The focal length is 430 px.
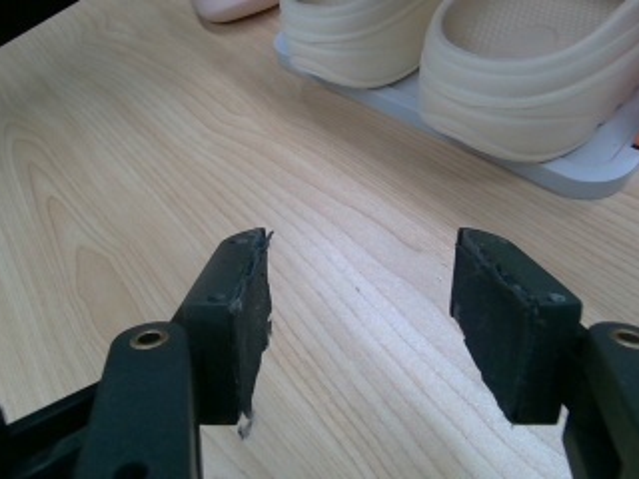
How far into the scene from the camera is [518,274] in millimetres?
81

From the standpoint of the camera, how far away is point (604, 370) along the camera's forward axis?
63 mm

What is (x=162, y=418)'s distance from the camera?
0.055m

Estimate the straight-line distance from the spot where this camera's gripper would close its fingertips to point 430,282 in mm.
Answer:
91

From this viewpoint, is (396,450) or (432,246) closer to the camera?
(396,450)

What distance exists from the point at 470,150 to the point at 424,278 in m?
0.080

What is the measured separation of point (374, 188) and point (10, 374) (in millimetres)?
208

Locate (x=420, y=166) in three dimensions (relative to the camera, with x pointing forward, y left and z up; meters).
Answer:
(0.230, -0.054, 0.039)

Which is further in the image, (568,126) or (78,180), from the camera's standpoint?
(78,180)

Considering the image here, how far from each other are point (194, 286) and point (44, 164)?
293mm

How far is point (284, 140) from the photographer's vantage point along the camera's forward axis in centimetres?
26.5

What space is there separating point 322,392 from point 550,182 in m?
0.141

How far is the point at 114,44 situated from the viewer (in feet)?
1.257

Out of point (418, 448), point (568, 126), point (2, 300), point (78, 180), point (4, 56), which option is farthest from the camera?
point (4, 56)

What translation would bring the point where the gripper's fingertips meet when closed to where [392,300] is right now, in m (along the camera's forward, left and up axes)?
(0.080, -0.022, -0.019)

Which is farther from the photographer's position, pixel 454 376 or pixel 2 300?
pixel 2 300

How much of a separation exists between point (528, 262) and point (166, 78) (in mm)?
320

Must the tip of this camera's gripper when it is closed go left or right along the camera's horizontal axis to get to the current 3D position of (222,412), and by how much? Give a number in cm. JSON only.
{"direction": "left", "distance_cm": 2.8}

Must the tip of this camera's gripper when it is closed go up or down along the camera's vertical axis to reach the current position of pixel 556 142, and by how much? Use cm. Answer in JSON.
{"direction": "up", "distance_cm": 5.1}

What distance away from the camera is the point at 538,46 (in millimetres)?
201

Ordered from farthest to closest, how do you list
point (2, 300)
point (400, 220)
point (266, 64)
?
point (266, 64), point (2, 300), point (400, 220)

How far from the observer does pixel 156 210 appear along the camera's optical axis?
25.7 centimetres

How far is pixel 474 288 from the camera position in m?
0.094

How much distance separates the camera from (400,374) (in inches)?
6.87

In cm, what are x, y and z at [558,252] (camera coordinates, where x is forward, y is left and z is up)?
(18.7, -10.4, -0.6)

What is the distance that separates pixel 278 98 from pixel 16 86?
25.8 centimetres

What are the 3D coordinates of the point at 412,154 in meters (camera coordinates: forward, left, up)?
(0.236, -0.051, 0.046)
